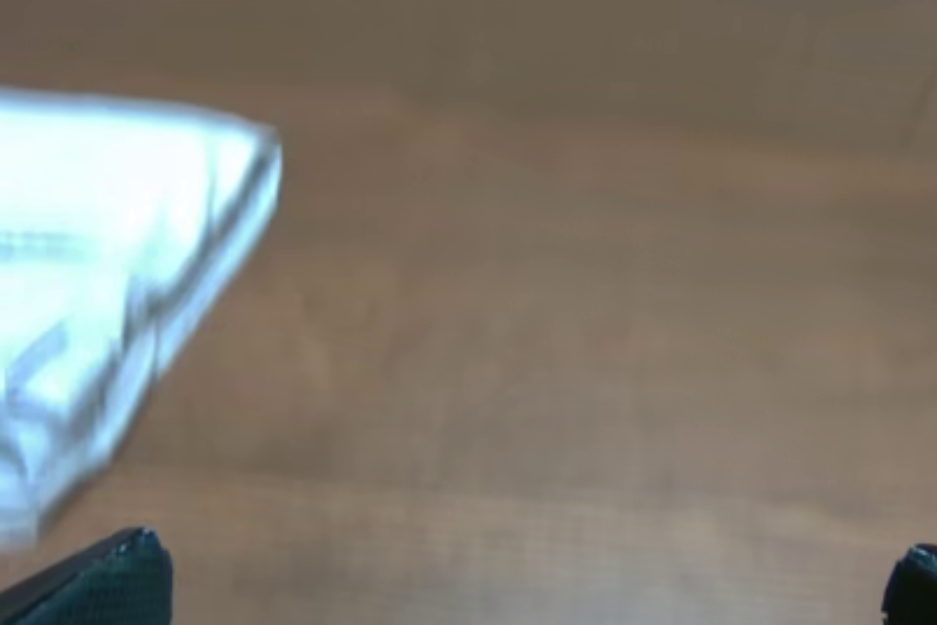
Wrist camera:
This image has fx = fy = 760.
Ignoring sideways offset, the cloth seen at x=26, y=225 is ahead of the fingertips along the gripper's pointing direction by 287 millimeters.
For the fingers to line up with the cloth seen at x=26, y=225, the hand should shift 257 millimeters left.
